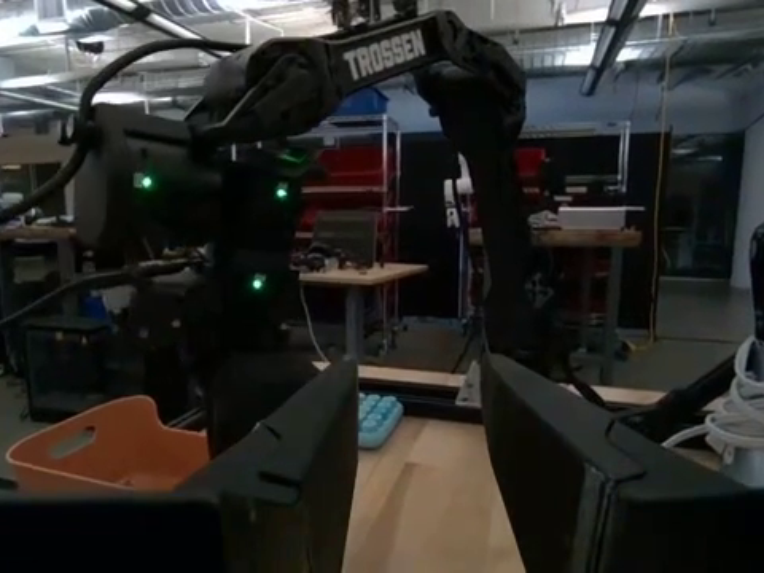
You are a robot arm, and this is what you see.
Up or down in image to aim the jaws at the orange bin @ [105, 451] ... down
end effector lateral offset to the orange bin @ [105, 451] (centimeters; positive means right) ... -24.7
axial distance tip to the orange bin @ [105, 451] (centimeters) ... 28.9
